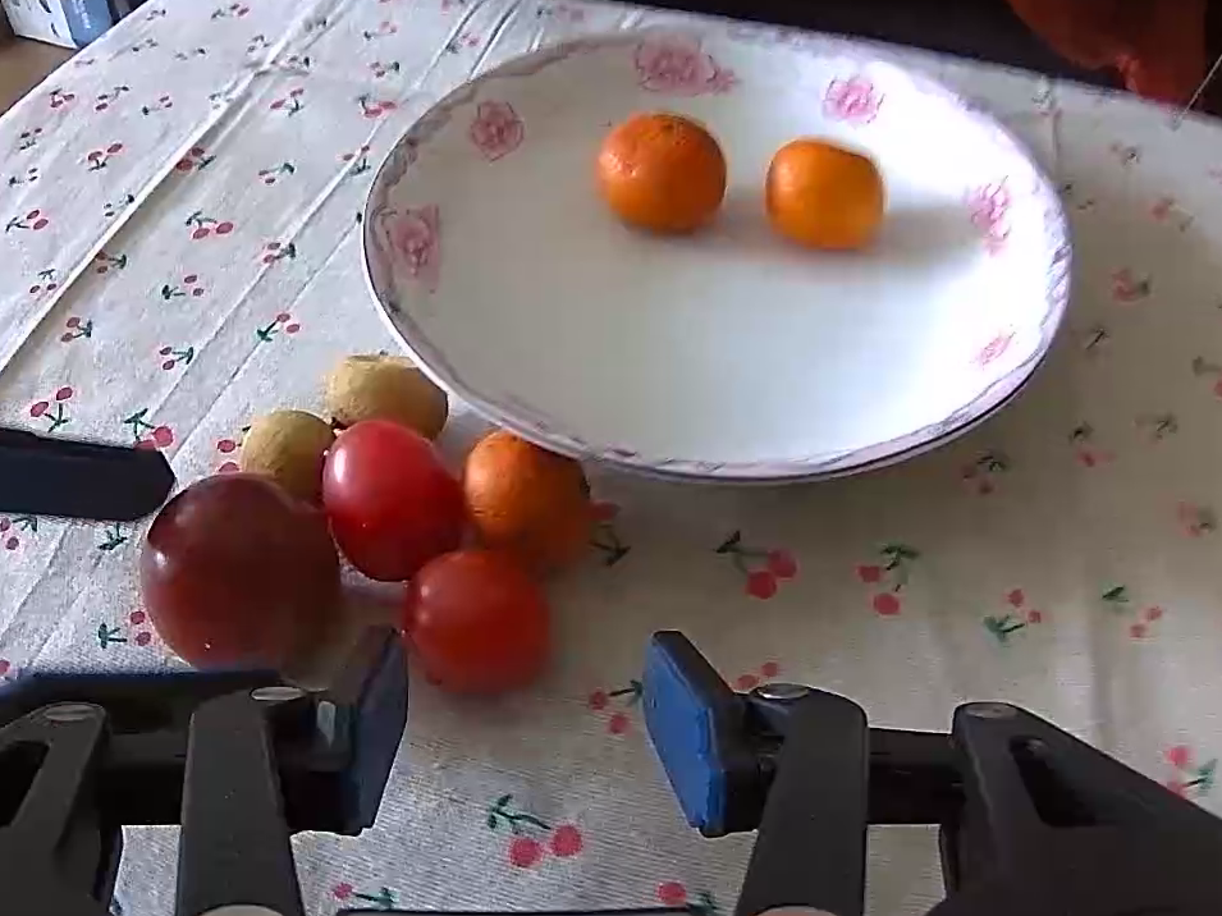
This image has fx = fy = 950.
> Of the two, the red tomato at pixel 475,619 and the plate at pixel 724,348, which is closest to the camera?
The red tomato
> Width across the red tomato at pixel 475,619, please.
28 millimetres
